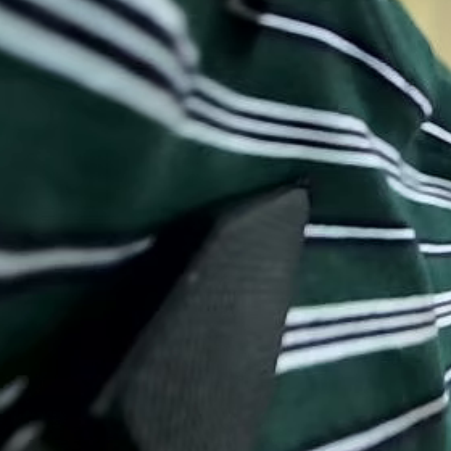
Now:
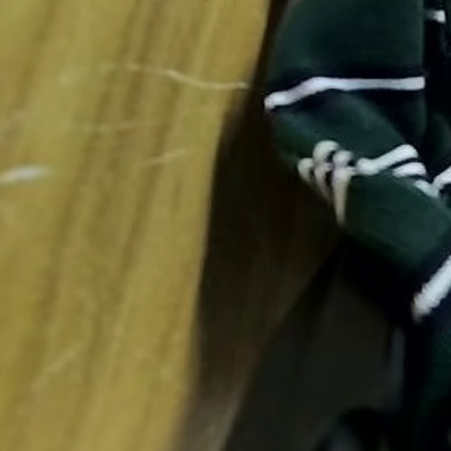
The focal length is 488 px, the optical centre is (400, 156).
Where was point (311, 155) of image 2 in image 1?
moved
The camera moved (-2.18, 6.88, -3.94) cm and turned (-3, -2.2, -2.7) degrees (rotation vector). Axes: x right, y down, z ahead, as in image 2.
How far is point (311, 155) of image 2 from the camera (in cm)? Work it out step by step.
Match in image 1: it moved, so can't triangulate
Estimated depth ≈ 7.1 cm
